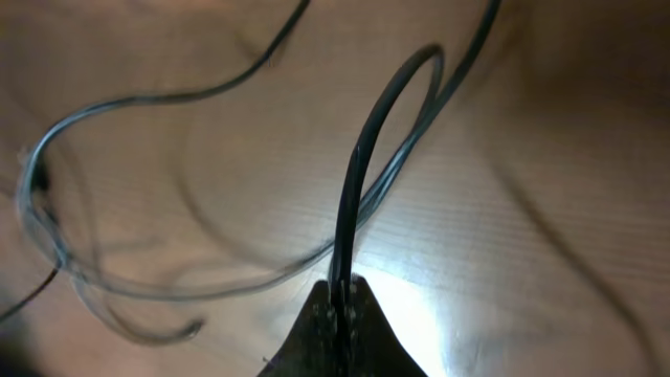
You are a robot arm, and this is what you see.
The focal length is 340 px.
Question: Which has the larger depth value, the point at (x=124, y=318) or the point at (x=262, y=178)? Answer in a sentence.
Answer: Of the point at (x=124, y=318) and the point at (x=262, y=178), the one sitting further away is the point at (x=124, y=318).

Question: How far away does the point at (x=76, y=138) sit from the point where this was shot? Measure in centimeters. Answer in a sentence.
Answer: The point at (x=76, y=138) appears at a camera distance of 31 centimetres.

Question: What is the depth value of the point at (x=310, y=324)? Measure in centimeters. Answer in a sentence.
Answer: The point at (x=310, y=324) appears at a camera distance of 7 centimetres.

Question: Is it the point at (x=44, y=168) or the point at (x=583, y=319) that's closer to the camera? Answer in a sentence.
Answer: Out of the point at (x=44, y=168) and the point at (x=583, y=319), closest to the camera is the point at (x=583, y=319).

